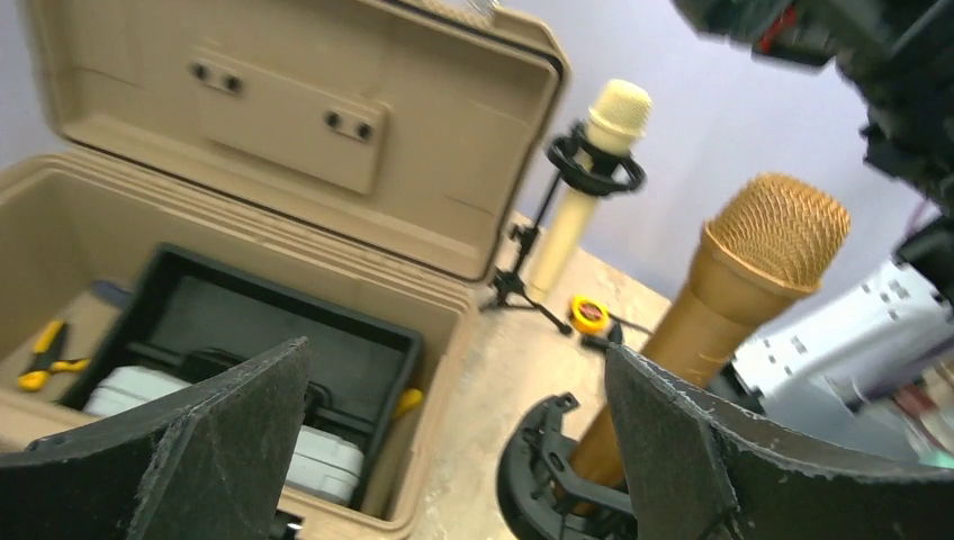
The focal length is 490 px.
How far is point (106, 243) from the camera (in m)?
0.522
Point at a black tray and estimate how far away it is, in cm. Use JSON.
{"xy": [207, 315], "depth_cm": 50.9}
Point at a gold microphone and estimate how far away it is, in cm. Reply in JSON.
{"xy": [773, 239], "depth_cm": 18.9}
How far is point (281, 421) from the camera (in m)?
0.125
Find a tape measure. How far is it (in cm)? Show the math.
Pixel: (591, 320)
Opposite edges: (570, 308), (608, 325)
Apparent size = sqrt((608 - 570)**2 + (325 - 308)**2) = 42 px
Actual size ~ 6.3 cm
Depth = focal length * actual size / apparent size = 490 * 6.3 / 42 = 73.5 cm
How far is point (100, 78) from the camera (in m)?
0.462
